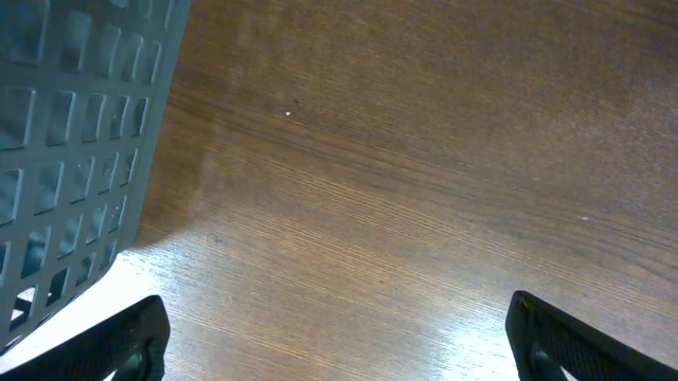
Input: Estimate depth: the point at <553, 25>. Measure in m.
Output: 0.245 m
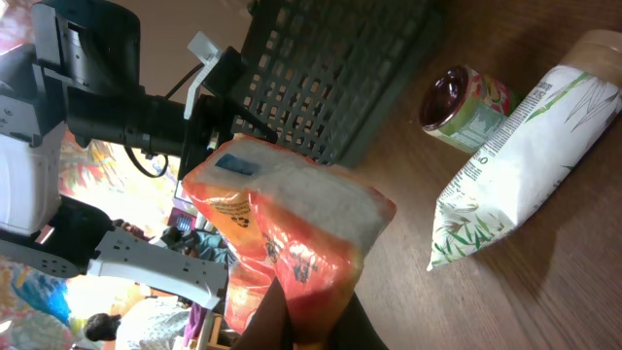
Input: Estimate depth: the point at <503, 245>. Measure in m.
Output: 0.266 m
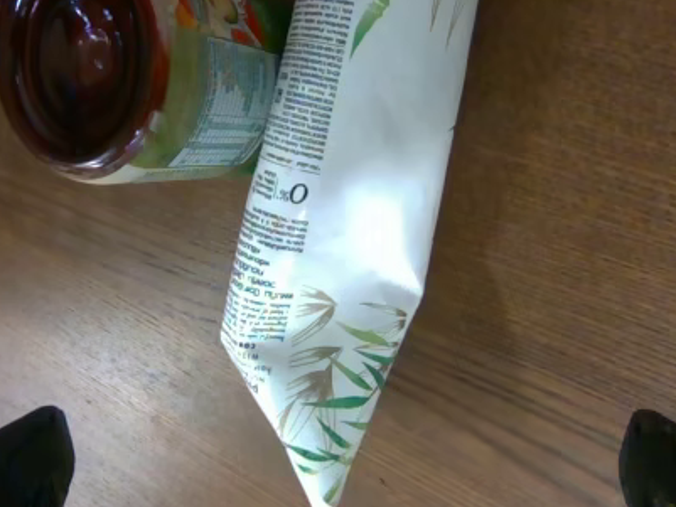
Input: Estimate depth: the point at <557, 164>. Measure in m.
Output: 0.171 m
